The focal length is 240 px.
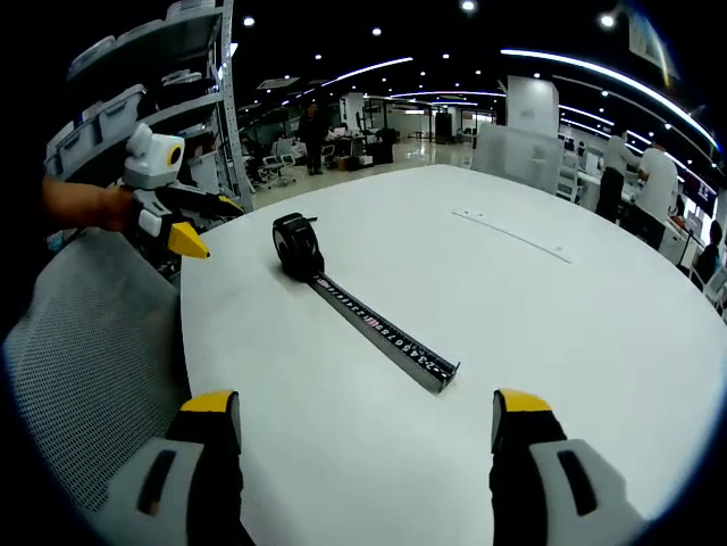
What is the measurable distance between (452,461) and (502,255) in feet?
1.101

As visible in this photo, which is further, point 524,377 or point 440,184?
point 440,184

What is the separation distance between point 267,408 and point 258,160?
197.45 inches

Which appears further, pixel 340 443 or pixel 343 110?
pixel 343 110

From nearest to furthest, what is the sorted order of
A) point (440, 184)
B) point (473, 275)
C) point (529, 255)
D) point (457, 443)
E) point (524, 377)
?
point (457, 443) < point (524, 377) < point (473, 275) < point (529, 255) < point (440, 184)

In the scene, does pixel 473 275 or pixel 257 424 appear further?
pixel 473 275

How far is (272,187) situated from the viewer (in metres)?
4.174

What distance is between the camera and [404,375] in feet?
0.689

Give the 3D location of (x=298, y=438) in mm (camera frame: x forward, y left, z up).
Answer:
(162, 58, -130)

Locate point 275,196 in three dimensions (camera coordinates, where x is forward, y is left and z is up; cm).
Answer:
(359.2, 153.4, 140.7)

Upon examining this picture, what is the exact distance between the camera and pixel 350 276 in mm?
340

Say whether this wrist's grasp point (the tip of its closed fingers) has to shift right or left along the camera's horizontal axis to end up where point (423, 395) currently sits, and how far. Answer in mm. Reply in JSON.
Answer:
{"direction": "right", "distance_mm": 44}

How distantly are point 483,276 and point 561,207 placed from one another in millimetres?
629

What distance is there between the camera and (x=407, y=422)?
0.567 ft

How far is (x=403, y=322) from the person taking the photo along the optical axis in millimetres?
265

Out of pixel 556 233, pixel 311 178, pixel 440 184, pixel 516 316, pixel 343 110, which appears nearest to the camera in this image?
pixel 516 316

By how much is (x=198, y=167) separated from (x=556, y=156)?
1.749 metres

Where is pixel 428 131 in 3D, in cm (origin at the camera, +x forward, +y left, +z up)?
(539.3, -161.8, 401.2)

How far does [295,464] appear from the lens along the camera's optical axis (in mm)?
143

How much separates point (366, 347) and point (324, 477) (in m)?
0.135

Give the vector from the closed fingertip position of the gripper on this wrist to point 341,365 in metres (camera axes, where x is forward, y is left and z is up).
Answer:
(0.098, 0.030, -0.020)

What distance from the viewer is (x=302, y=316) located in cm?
28.0

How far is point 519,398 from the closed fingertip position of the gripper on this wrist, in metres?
0.078

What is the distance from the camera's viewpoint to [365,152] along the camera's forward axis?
4656 millimetres

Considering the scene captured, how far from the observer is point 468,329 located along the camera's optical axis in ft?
0.815

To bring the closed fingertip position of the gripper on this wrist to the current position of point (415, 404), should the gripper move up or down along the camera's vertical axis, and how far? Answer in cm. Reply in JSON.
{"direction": "down", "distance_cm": 4.4}

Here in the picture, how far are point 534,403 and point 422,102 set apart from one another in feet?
23.404
